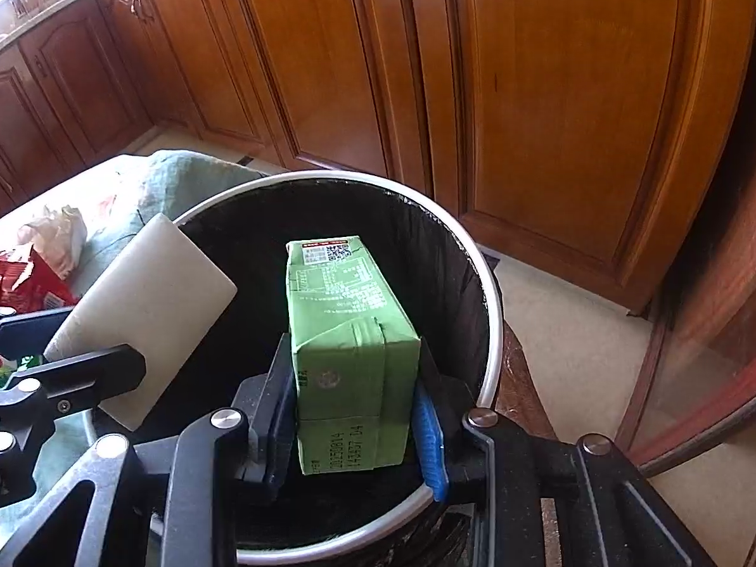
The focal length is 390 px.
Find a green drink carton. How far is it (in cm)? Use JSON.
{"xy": [351, 336], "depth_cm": 9.4}
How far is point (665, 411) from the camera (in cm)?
41.1
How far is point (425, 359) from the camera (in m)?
0.101
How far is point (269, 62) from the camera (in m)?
0.751
